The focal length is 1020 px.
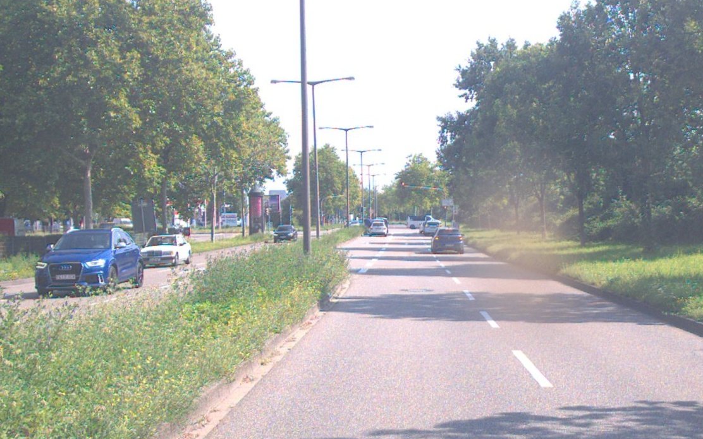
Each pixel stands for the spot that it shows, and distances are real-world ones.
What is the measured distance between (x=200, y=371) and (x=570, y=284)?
19.7 meters

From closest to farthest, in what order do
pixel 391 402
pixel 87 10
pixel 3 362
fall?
pixel 3 362
pixel 391 402
pixel 87 10

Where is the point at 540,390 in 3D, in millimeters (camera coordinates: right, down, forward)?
(1774, 1540, 9522)

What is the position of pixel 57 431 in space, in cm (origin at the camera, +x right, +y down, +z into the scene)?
(-173, 119, 611)

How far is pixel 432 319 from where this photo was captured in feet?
55.2

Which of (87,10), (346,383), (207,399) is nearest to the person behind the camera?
(207,399)

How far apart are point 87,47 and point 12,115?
5.81 m

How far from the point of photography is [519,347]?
42.6 ft

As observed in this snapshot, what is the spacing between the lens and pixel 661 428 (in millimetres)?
7779

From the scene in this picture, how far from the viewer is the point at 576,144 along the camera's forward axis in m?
34.9

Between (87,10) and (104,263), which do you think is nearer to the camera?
(104,263)

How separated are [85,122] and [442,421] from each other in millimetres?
37603

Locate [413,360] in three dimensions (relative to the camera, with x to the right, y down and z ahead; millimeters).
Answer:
(708, 1542, 11628)

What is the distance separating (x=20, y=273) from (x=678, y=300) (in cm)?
2352

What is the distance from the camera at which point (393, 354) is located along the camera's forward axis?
12.0 m

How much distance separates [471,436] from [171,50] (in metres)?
40.1

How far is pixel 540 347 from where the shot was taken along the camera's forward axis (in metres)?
13.0

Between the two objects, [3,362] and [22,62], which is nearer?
[3,362]

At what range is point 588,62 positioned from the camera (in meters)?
36.9

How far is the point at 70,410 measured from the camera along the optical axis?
7186mm

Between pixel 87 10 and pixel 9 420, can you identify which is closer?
pixel 9 420

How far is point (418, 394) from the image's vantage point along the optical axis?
30.7 feet

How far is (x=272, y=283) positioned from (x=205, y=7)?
1291 inches
